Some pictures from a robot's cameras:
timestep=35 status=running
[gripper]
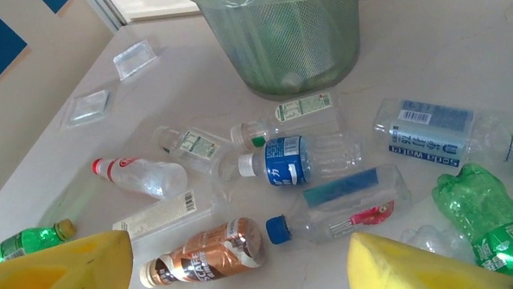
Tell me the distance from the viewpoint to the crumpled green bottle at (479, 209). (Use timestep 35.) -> 31.8 cm
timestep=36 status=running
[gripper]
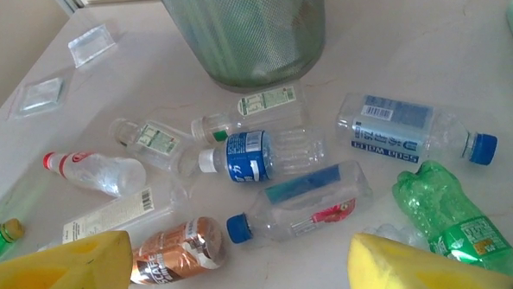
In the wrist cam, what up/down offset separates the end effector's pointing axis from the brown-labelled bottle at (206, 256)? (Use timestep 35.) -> Down 23.3 cm
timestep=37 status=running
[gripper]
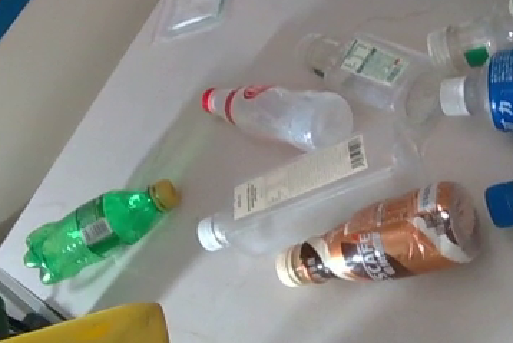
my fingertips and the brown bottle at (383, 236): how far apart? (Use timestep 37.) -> 30.2 cm
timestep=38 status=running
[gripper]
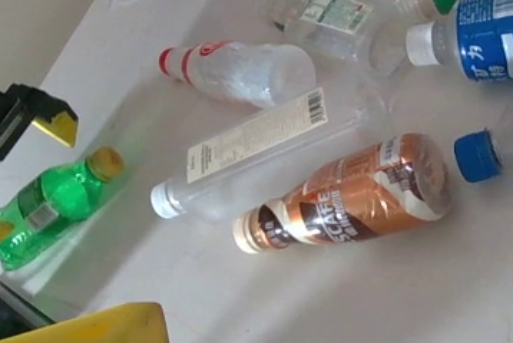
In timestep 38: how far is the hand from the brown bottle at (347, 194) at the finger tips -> 26.3 cm
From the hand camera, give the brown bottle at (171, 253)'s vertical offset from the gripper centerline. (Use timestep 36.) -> Down 21.3 cm
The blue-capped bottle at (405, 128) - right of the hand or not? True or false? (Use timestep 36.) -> True
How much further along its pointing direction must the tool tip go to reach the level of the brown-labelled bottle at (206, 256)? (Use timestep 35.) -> 21.0 cm
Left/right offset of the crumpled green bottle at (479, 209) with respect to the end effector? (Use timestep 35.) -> Right 22.9 cm
